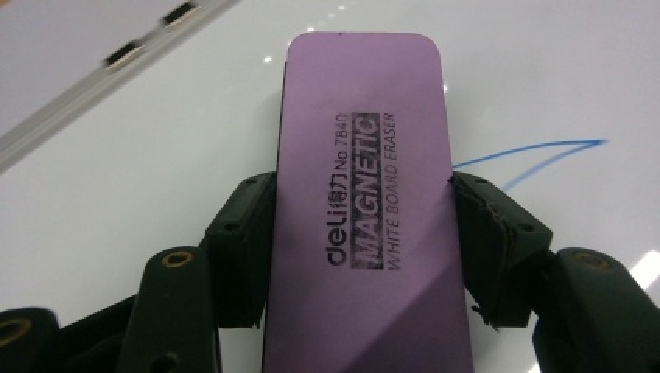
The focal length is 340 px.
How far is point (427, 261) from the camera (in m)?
0.079
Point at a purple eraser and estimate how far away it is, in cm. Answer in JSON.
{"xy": [368, 314], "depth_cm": 7.6}
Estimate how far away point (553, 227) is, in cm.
11.5
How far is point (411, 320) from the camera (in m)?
0.075
